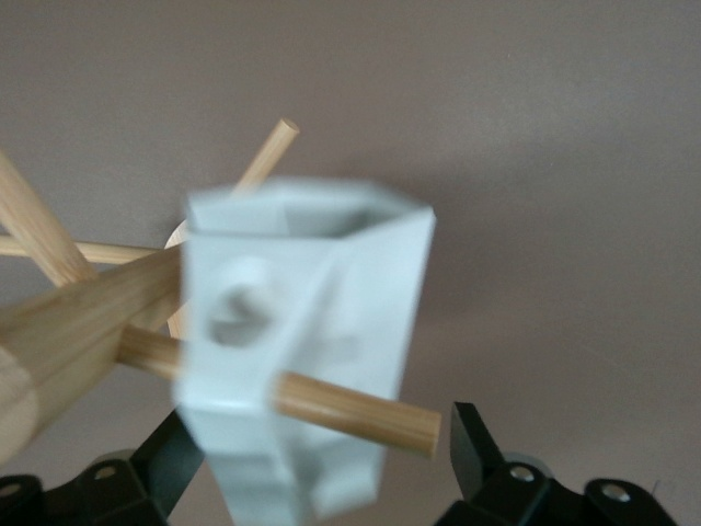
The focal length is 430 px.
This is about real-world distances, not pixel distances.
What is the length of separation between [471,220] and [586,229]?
112mm

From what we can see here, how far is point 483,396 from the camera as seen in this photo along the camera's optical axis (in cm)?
40.4

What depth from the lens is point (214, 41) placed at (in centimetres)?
32.9

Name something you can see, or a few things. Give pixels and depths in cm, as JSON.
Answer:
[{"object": "cup", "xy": [300, 351], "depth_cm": 11.0}, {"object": "thick central post", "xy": [66, 335], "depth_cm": 8.5}, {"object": "thin peg", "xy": [330, 400], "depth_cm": 9.2}]

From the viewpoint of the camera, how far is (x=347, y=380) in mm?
129

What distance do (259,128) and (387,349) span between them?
0.26 metres

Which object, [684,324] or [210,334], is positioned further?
[684,324]

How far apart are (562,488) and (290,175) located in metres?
0.30

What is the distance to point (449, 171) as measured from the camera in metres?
0.37

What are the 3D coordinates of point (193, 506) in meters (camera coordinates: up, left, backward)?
(-0.219, 0.147, -0.386)

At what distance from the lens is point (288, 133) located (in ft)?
0.59

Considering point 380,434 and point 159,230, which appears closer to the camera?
point 380,434

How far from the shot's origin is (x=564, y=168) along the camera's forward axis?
1.243ft

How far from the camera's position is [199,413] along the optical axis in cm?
9.3

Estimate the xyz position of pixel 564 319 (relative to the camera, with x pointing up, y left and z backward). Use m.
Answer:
(-0.049, -0.200, -0.402)

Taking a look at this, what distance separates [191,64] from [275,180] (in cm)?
10.9

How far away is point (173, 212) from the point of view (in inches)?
13.58

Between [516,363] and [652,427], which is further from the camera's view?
[652,427]
